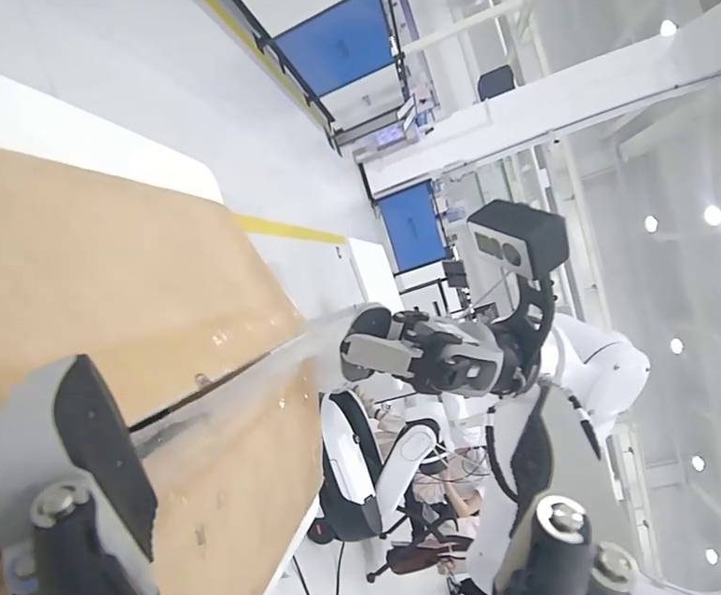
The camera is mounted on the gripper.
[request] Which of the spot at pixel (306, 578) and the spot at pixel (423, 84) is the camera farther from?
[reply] The spot at pixel (423, 84).
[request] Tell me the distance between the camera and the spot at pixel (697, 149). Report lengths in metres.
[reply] 5.20 metres.
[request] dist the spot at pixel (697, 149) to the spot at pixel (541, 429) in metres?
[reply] 6.42 metres.
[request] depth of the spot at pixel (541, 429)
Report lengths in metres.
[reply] 0.10 metres.
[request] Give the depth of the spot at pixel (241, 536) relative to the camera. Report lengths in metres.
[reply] 0.22 metres.
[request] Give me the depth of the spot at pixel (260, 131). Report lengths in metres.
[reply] 3.28 metres.
